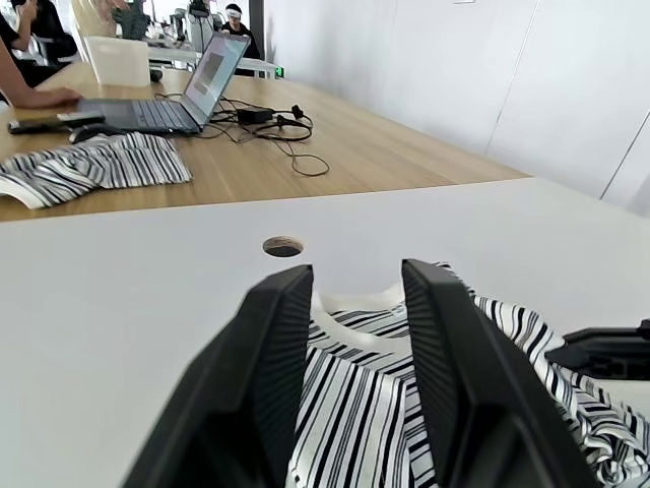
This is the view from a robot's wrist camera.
Which sits further from the lens, pixel x=353, y=135 or pixel x=399, y=415? pixel x=353, y=135
How do pixel x=225, y=122 and pixel x=575, y=469 compare, which is closer to the camera? pixel x=575, y=469
How far are pixel x=339, y=391 and pixel x=152, y=343 from each other in centimeters? Leave out the unit. 15.1
Is the gap between the camera and pixel x=152, y=343 smaller than 40 cm? True or false? True.
Is pixel x=403, y=188 set back farther from the camera than pixel x=339, y=391? True or false? True.
